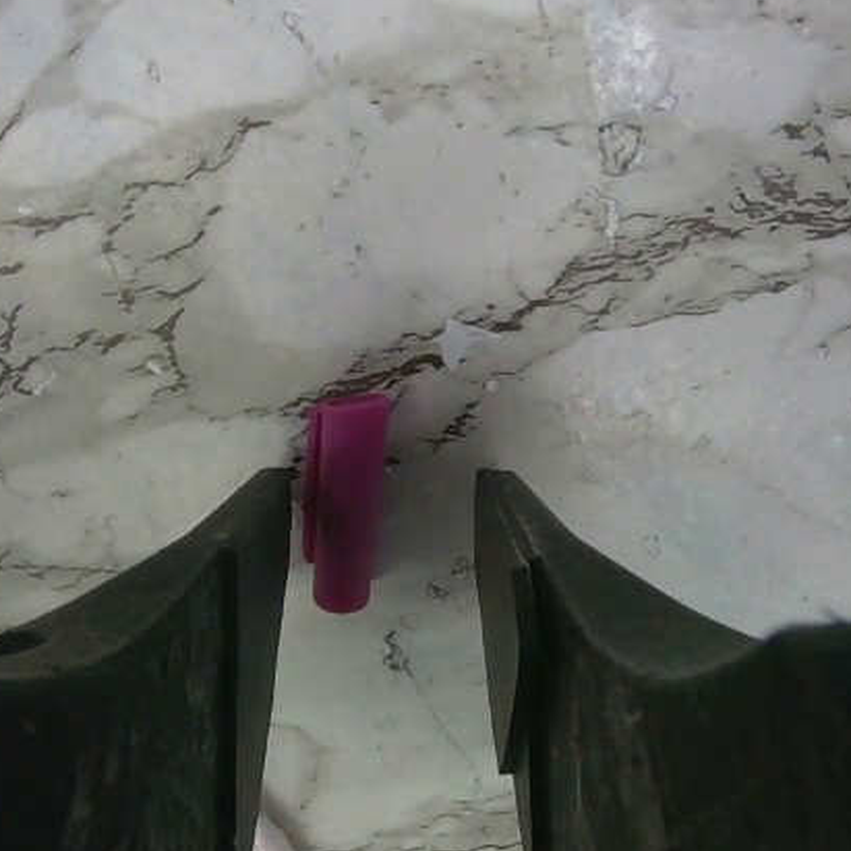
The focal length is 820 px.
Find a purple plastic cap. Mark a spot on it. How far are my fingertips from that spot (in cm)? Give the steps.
Where the fingertips would meet: pixel (382, 485), depth ≈ 14.9 cm
Purple plastic cap: pixel (348, 427), depth ≈ 14.6 cm
Forward = object depth − fingertip depth = 14.6 − 14.9 = -0.3 cm
Right of the fingertips ≈ -0.6 cm
Down from the fingertips ≈ -1.1 cm
Straight-line distance = √(forward² + right² + down²) = √((-0.3)² + (-0.6)² + (-1.1)²) = 1.3 cm
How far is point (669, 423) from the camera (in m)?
0.151
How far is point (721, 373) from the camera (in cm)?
14.8
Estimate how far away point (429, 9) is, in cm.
13.2
